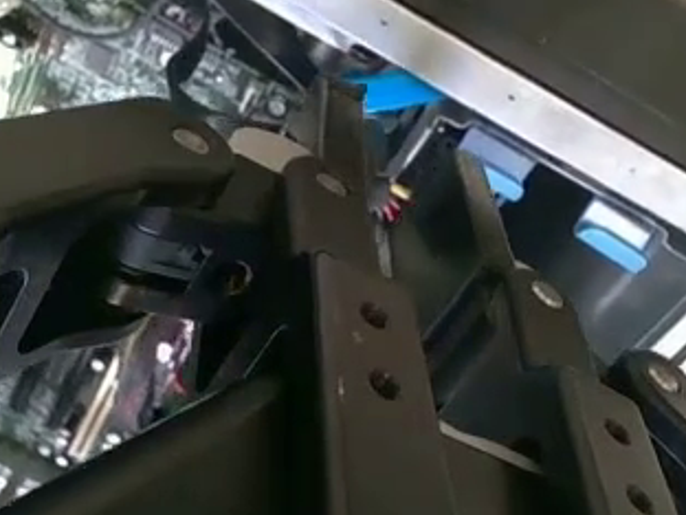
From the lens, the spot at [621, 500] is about 8.4cm away.
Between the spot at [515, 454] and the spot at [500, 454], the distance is 0.2cm.
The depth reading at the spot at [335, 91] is 15.5cm.
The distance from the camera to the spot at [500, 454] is 9.4cm.
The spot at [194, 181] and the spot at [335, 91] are 5.5cm apart.
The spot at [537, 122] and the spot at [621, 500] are 9.5cm apart.
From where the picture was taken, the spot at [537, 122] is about 16.5cm away.
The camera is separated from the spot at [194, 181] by 10.6cm.
